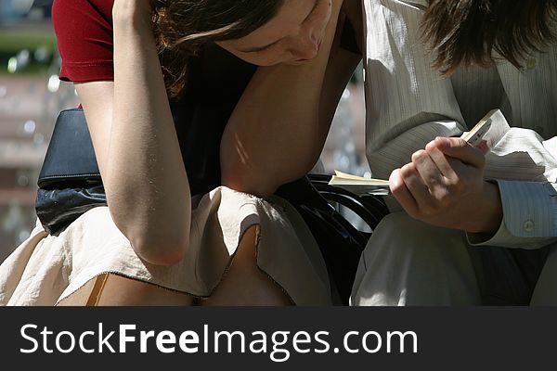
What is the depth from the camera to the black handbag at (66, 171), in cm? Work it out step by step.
Opposite edges: (59, 113), (84, 212)
Actual span parallel to the image plane ≈ 9.1 cm
Apparent span = √((84 − 59)² + (212 − 113)²) = 102 px
Focal length ≈ 5380 px
Distance = focal length × actual span / apparent span = 5380 × 9.1 / 102 = 480.0 cm
